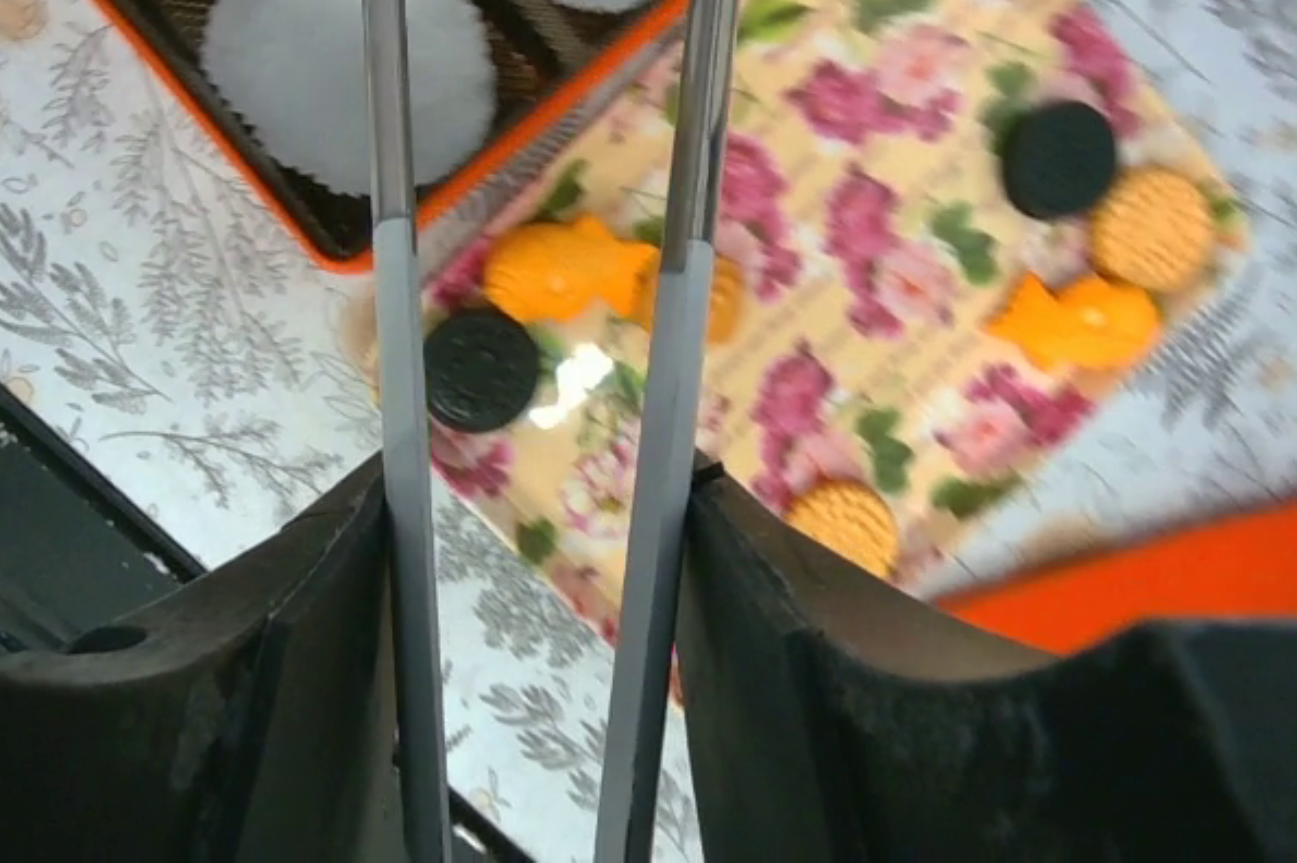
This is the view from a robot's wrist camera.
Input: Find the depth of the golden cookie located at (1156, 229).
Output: ~36.5 cm
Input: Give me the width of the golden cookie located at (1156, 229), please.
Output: ~4.9 cm
